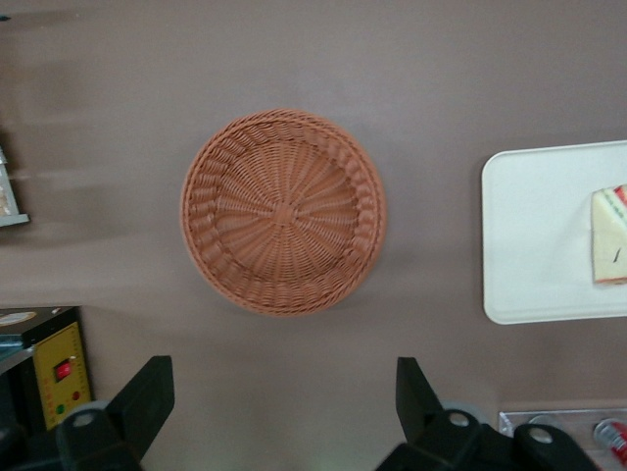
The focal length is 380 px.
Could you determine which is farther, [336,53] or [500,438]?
[336,53]

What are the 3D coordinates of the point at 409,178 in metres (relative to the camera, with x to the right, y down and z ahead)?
(0.141, -0.094, 0.573)

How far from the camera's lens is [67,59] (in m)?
0.571

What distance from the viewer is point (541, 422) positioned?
2.052ft

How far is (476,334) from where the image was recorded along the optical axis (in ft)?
1.998

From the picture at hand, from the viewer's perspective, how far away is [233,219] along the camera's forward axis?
1.927ft

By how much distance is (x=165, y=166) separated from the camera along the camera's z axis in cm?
59.0

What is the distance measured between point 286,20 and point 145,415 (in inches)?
22.16

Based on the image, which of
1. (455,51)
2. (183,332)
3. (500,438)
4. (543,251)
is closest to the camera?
(500,438)

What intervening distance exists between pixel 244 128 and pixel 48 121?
326mm

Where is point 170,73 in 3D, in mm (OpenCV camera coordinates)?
(-218, -251, 566)

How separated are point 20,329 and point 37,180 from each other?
23.5 centimetres

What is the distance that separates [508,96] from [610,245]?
27.4cm

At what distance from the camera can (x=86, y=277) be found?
62.9cm

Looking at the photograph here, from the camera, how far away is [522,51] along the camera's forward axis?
0.534 m

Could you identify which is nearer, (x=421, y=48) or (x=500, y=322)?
(x=421, y=48)

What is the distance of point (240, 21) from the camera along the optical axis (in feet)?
1.798
